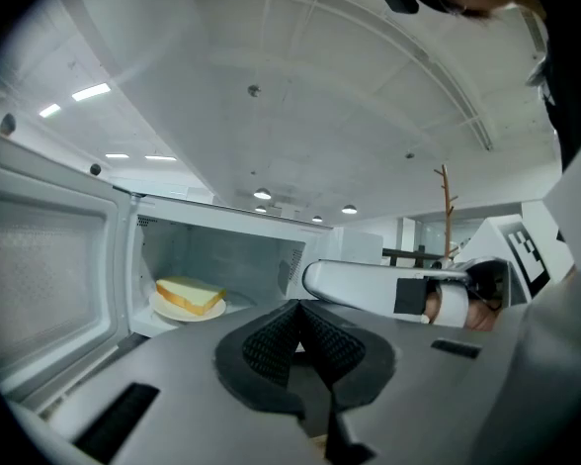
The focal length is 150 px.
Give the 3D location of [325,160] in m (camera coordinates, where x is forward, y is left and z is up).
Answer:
(3.715, -0.935, 1.932)

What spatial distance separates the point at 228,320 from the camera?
0.246 feet

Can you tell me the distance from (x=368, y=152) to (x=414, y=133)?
3.824ft

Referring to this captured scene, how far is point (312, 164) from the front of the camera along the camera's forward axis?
155.64 inches

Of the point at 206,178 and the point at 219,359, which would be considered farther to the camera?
the point at 206,178

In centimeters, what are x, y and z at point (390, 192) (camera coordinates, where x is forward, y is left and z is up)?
(397.9, -308.4, 122.8)

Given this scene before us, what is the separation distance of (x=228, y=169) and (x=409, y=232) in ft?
20.703

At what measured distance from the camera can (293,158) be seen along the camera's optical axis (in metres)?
3.827

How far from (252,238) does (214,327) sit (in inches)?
15.92

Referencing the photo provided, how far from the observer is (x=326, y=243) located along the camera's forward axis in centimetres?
25.1

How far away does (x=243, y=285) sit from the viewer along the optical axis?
1.463 feet

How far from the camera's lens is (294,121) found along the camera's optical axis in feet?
8.667

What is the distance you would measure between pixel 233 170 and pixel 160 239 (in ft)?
16.021

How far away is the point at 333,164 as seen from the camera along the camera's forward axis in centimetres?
380.9

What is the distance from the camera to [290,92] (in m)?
2.005

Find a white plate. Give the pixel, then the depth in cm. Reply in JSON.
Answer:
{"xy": [170, 311], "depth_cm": 20.6}

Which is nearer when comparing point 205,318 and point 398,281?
point 398,281

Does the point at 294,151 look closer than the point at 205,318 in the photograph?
No
